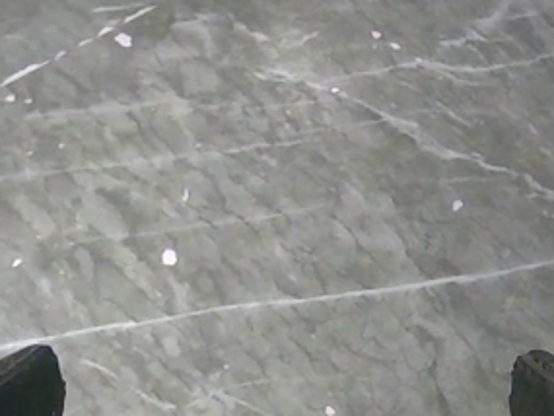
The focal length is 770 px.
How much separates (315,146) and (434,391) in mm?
123

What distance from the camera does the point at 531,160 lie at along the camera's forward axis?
0.349 m

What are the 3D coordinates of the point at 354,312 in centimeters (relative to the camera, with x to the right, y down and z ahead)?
(3.4, 4.6, 33.1)

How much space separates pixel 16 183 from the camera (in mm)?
359

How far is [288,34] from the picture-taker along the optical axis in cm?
37.6

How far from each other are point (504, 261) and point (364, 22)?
0.440 feet

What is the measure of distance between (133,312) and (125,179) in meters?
0.062

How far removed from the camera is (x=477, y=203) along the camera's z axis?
1.127 feet

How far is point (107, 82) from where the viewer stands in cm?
37.3

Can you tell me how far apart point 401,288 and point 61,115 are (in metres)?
0.178

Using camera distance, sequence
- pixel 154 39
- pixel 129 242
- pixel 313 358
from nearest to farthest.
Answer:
pixel 313 358, pixel 129 242, pixel 154 39

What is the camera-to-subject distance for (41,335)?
13.20 inches

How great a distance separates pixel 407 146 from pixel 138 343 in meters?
0.150

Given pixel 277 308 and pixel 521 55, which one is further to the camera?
pixel 521 55

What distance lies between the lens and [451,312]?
328 mm

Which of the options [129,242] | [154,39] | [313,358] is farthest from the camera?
[154,39]

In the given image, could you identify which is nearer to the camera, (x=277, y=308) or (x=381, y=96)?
(x=277, y=308)

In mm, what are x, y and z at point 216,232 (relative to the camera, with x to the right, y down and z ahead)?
(-27, 11, 346)

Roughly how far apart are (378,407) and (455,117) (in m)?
0.139

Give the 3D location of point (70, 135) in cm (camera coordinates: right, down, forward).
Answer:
(-9.6, -3.3, 36.6)

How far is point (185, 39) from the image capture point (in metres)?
0.379

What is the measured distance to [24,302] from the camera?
341mm
